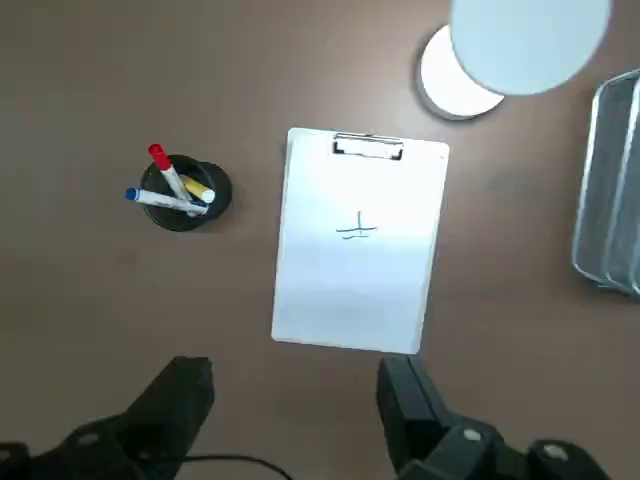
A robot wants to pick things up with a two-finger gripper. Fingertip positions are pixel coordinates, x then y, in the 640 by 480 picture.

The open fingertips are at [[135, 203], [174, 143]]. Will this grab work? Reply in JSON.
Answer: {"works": true}

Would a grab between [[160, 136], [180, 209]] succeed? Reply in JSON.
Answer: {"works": true}

